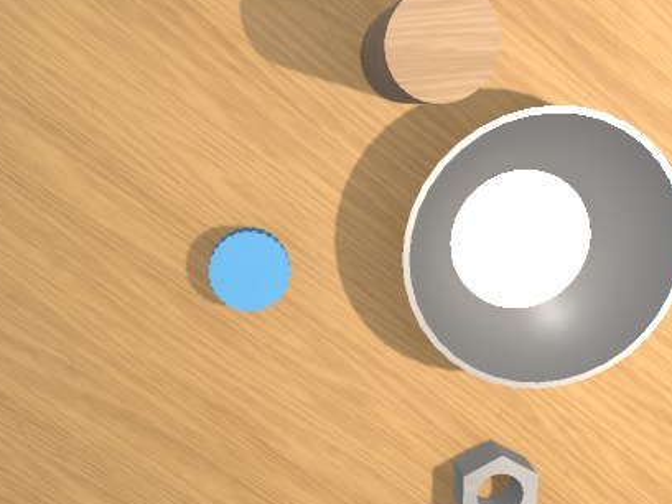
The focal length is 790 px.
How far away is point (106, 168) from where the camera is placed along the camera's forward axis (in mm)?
380

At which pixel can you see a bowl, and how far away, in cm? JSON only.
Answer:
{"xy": [546, 246], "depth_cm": 40.6}

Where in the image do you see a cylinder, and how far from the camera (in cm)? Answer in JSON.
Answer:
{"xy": [432, 45], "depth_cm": 31.5}

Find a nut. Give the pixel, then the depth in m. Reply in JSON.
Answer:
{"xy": [503, 503], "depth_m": 0.424}

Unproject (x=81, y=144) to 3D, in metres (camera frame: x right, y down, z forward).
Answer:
(-0.123, -0.052, 0.376)

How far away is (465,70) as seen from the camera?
1.045 ft

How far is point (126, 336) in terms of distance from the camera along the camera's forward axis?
39.6cm

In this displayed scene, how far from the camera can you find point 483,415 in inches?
16.69

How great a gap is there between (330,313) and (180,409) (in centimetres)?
9.4

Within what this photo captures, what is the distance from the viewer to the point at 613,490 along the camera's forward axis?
440mm

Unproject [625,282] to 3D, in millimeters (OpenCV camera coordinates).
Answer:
(140, 15, 397)

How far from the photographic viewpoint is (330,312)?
15.94 inches

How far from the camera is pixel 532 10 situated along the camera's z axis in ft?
1.273

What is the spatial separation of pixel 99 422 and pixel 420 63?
24.2cm

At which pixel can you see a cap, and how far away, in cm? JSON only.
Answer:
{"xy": [249, 269], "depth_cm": 38.2}

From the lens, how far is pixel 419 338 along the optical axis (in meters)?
0.412
